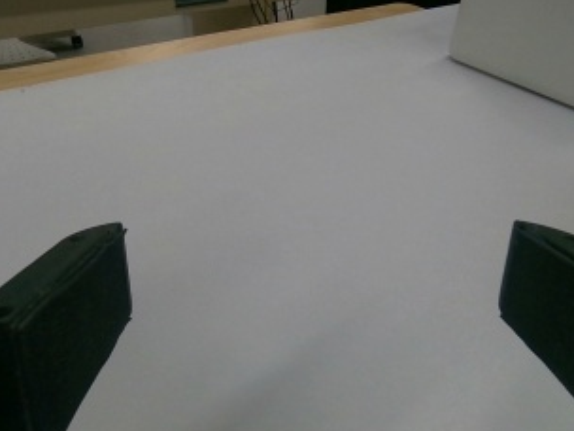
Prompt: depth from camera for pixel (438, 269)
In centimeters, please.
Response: I'd estimate 20.9 cm.

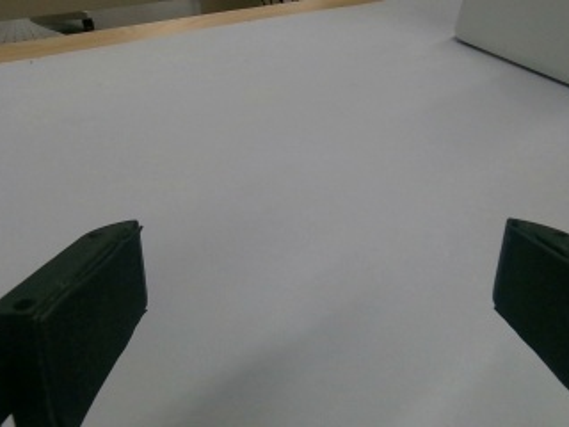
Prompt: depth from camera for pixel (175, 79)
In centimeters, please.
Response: I'd estimate 29.8 cm.

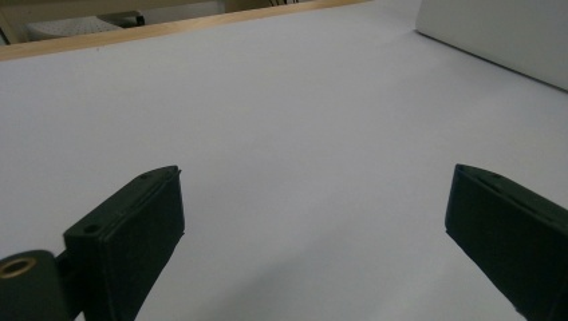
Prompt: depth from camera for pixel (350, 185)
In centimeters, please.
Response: I'd estimate 19.1 cm.

